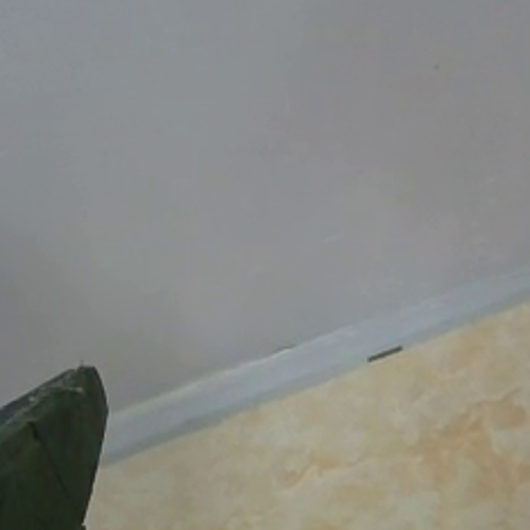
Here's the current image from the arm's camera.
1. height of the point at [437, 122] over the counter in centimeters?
14.8
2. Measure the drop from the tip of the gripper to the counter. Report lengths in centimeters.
37.1
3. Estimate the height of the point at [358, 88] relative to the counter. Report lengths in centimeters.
19.3
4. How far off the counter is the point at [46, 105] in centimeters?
25.3
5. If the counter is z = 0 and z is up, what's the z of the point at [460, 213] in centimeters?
6.9
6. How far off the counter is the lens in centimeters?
49.0
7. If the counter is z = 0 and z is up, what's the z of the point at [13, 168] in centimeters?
22.5
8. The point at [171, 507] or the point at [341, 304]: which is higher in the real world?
point at [341, 304]
